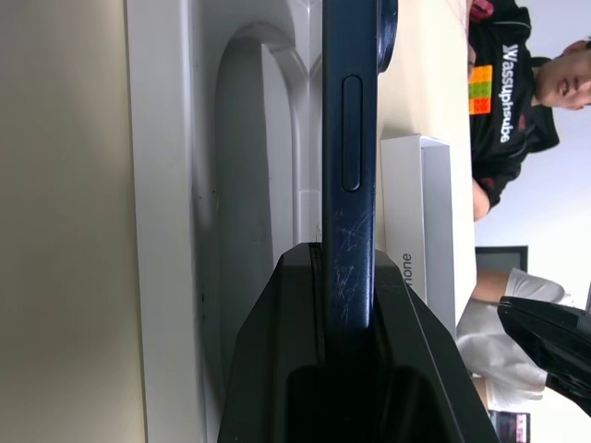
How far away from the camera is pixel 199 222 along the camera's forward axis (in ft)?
0.27

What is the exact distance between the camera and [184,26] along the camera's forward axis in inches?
3.12

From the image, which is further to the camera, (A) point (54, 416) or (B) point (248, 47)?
(B) point (248, 47)

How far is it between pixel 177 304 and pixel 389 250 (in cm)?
18.4

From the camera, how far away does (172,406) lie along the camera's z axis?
0.278 ft

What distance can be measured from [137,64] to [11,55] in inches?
0.93

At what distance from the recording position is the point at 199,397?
8.5cm

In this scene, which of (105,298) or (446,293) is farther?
(446,293)

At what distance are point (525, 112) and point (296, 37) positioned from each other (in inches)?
44.21

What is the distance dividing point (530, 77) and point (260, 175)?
45.99 inches

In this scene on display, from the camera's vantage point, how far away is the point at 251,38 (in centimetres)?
10.9

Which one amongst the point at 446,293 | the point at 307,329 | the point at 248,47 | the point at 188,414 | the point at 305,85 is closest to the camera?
the point at 307,329

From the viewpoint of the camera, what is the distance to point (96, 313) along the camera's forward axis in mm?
77

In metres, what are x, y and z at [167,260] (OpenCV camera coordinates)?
(-0.029, 0.009, 0.083)

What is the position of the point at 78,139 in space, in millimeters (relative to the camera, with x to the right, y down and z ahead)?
(-44, -17, 73)

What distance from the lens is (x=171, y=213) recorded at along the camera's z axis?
0.08 meters

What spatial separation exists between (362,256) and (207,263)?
1.60 inches

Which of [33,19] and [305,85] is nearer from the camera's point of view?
[33,19]

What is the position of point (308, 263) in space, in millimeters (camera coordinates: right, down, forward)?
(3, 9, 78)

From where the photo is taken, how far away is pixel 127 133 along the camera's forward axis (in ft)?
0.27

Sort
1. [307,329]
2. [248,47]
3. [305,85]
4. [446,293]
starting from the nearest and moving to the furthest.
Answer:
[307,329] → [248,47] → [305,85] → [446,293]

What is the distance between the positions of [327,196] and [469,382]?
38 millimetres

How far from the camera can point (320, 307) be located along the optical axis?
0.216 ft
